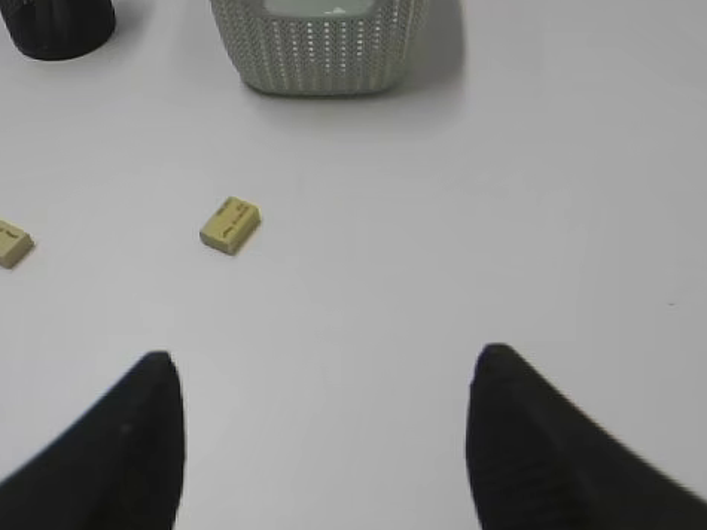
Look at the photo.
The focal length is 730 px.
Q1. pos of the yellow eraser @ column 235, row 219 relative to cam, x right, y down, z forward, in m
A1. (-0.058, -0.019, 0.420)

